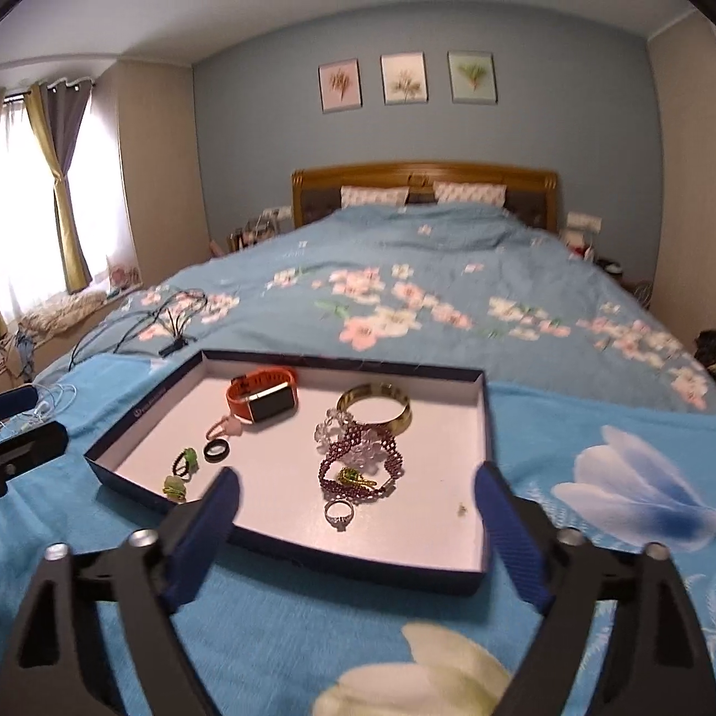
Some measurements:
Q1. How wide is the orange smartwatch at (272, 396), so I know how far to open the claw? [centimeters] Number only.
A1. 6.4

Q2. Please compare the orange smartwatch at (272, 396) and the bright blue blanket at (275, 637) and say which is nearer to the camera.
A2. bright blue blanket

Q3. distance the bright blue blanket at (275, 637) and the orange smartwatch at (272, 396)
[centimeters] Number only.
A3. 19.3

